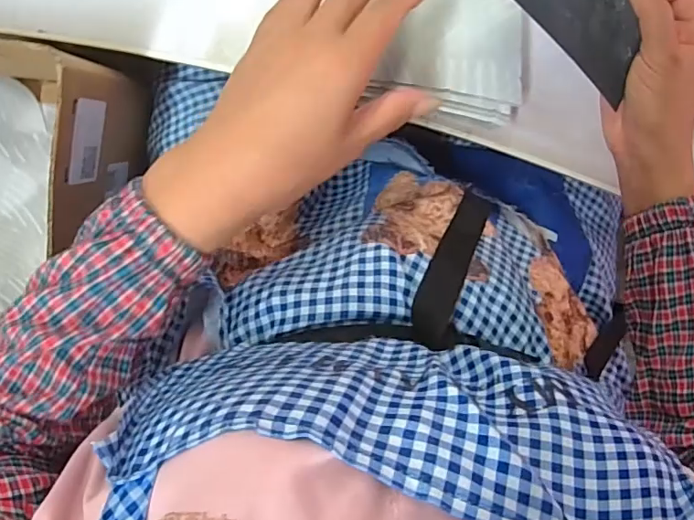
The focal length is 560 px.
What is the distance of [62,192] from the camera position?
0.344m

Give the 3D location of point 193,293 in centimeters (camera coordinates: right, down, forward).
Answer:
(-10.1, 2.1, 36.0)

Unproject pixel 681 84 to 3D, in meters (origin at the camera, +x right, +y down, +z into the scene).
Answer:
(0.195, -0.105, 0.276)

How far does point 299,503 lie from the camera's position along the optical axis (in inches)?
6.74

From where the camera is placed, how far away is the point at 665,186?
301mm

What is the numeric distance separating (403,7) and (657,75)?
0.493 ft

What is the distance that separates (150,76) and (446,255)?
306 millimetres

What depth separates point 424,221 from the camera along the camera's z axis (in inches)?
15.25

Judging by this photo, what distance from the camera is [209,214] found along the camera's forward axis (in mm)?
255

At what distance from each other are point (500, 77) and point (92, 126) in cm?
29.4

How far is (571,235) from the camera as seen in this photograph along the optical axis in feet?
1.492

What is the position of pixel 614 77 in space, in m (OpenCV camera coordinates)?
(0.161, -0.112, 0.300)

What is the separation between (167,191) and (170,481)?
0.454ft

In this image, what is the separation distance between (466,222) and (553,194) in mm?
132

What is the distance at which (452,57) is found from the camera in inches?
14.58

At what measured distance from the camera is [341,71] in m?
0.255

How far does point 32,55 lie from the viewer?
0.307 m

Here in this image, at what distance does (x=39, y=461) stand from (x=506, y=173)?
0.424 meters
